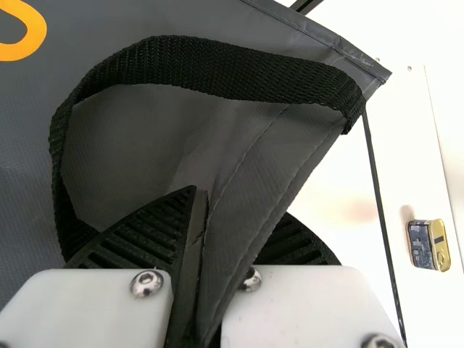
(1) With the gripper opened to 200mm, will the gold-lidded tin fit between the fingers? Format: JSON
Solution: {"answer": true}
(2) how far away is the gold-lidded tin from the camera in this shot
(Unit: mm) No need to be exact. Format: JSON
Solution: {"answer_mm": 534}
